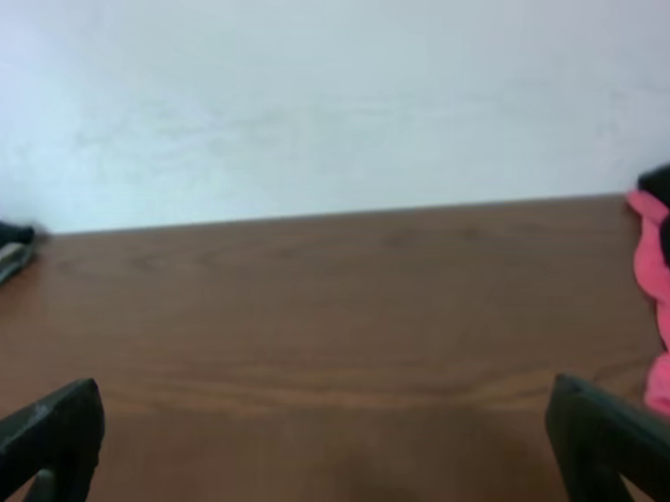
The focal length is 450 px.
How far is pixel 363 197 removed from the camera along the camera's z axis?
60.7cm

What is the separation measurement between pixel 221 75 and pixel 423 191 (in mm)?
293

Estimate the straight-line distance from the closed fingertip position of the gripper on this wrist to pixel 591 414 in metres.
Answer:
0.050

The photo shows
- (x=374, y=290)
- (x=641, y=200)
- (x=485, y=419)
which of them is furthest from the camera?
(x=641, y=200)

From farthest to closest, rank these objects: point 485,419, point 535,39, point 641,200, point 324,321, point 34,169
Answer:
point 34,169, point 641,200, point 535,39, point 324,321, point 485,419

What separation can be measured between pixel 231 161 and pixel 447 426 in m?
0.429

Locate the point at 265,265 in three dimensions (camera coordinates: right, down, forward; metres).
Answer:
(-0.082, 0.017, 0.535)

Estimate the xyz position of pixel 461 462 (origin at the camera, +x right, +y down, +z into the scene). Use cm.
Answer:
(8.1, 13.6, 29.2)

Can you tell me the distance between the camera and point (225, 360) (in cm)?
40.1

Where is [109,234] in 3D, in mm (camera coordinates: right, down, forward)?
(-337, -24, 663)

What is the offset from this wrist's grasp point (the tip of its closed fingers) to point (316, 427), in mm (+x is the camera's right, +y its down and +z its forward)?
(-11, 93, 233)

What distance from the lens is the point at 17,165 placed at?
2.067 feet

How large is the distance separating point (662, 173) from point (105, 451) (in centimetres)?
64.3

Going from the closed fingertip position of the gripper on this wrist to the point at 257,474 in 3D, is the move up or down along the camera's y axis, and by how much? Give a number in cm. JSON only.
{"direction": "down", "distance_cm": 11.4}

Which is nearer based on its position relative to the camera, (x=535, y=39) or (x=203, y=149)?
(x=535, y=39)

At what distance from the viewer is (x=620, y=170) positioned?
571 mm

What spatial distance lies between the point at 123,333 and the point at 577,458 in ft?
1.482

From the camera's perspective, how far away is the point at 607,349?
1.196ft

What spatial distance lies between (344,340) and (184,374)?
0.142 meters

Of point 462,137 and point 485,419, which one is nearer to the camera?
point 485,419

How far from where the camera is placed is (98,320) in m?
0.478

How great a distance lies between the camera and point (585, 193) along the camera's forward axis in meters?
0.592

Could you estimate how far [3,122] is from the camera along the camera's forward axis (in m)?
0.600

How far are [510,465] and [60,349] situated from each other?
0.413 metres

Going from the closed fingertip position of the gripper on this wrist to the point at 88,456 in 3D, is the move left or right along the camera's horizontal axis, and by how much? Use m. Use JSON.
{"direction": "left", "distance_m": 0.048}

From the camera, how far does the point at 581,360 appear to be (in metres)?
0.357

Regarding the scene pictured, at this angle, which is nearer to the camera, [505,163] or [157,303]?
[157,303]
